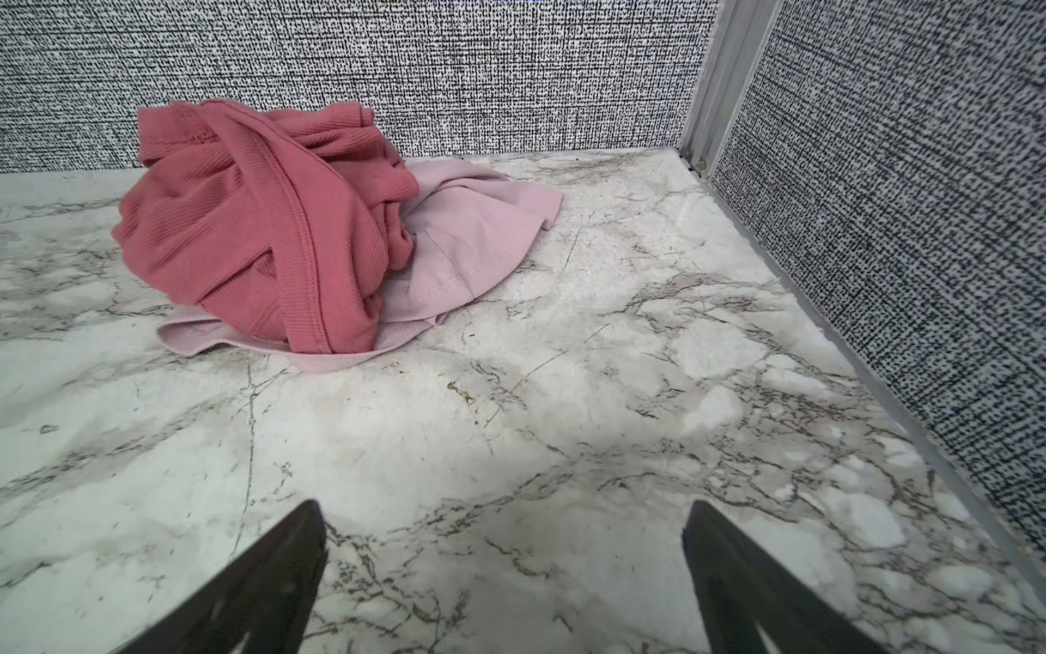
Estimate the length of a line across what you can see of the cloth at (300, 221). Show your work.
True span: about 15.0 cm
Edges: (135, 186), (412, 246)
Span in pixels = sqrt((412 - 135)^2 + (246 - 186)^2) = 283 px
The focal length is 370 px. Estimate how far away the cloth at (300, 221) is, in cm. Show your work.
Depth = focal length * true span / span in pixels = 370 * 15.0 / 283 = 19.6 cm
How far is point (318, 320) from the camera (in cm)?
18.3
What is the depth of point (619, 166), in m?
0.37
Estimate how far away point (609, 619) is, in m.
0.14
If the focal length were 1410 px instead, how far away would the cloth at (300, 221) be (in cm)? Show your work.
Depth = focal length * true span / span in pixels = 1410 * 15.0 / 283 = 74.7 cm
